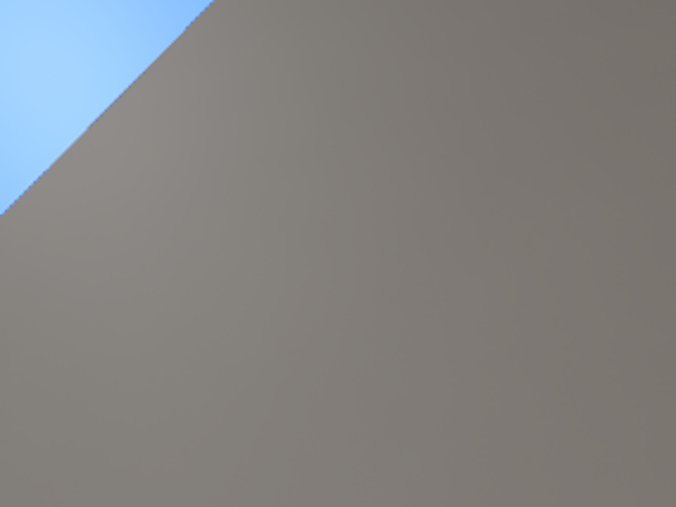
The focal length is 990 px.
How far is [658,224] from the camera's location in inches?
10.67

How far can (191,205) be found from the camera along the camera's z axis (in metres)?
0.29

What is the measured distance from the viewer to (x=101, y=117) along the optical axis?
304mm

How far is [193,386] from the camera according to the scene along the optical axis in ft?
0.85

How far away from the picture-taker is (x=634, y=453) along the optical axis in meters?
0.24

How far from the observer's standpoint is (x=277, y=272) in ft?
0.90
